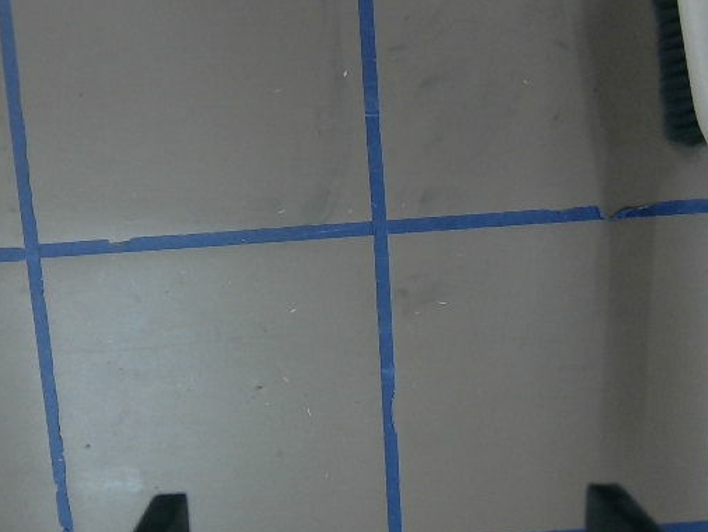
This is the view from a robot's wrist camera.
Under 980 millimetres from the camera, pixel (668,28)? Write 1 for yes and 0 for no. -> 1
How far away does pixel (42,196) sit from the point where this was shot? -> Around 443 millimetres.
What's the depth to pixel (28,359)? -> Around 459 millimetres.
